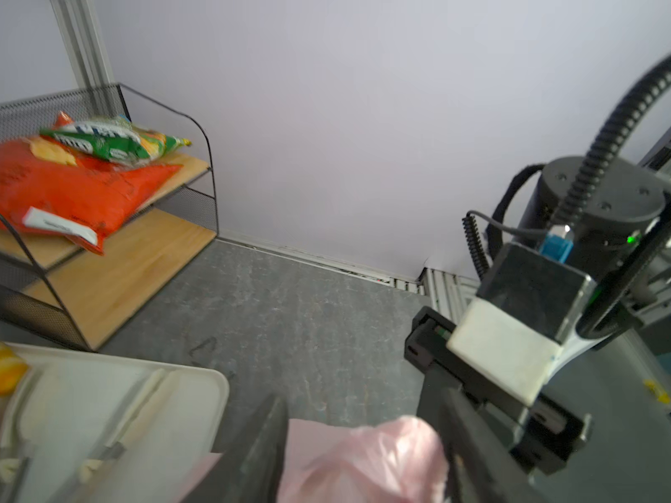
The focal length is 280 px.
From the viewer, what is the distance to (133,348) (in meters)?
0.45

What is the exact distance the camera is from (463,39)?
42.6 centimetres

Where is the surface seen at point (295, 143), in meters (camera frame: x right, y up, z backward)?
(-0.076, 0.198, -0.561)

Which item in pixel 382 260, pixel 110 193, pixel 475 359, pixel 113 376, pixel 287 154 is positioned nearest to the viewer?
pixel 475 359

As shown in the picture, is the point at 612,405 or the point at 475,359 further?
the point at 612,405

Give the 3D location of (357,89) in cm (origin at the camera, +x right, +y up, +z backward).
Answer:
(4.2, 26.5, -49.0)

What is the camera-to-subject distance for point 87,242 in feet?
1.12

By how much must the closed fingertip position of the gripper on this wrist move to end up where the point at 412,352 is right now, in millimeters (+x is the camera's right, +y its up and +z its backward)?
(42, -10, -82)

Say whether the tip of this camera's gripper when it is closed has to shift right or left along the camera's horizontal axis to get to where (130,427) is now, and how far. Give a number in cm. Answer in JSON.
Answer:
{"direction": "left", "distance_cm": 24.6}

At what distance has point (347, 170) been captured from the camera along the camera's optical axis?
0.58 metres

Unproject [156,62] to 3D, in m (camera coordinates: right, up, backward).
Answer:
(-0.309, 0.309, -0.516)

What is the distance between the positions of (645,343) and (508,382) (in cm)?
94.4

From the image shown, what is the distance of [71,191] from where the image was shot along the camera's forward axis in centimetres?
35.2

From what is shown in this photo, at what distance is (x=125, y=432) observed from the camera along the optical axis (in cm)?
35.3

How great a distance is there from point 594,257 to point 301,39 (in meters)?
0.49

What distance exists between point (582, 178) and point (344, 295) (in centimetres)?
51.3

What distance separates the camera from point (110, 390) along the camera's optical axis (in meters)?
0.41

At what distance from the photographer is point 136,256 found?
0.56m

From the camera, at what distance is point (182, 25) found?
47.6 centimetres

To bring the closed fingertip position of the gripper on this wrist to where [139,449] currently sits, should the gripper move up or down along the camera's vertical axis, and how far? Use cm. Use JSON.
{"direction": "down", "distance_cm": 17.5}

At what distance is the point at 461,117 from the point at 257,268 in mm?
484

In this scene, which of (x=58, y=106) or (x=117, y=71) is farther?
(x=117, y=71)

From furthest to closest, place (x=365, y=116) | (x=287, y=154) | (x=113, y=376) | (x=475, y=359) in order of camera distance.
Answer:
(x=287, y=154) > (x=365, y=116) > (x=113, y=376) > (x=475, y=359)

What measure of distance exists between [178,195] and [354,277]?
41.6 cm

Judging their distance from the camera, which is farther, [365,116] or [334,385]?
[365,116]

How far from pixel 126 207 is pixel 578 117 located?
28.30 inches

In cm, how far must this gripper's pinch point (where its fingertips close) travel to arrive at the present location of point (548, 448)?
12.2
